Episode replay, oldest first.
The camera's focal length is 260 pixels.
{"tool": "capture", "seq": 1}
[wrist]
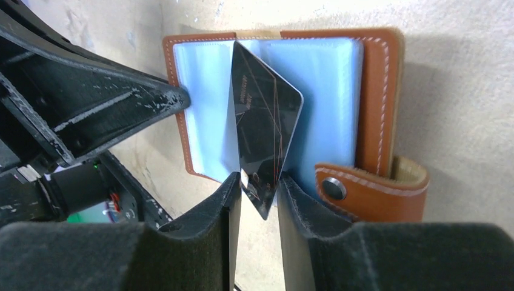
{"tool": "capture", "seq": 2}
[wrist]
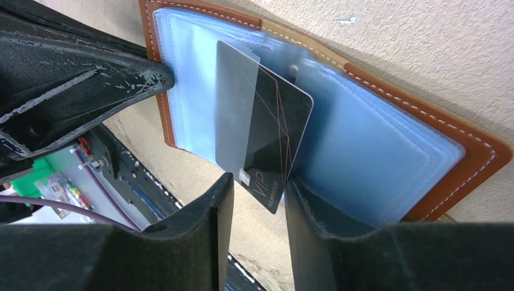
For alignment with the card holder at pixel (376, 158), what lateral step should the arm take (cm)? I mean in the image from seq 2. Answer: 4.6 centimeters to the right
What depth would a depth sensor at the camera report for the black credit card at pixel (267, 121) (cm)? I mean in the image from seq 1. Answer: 11.8 centimeters
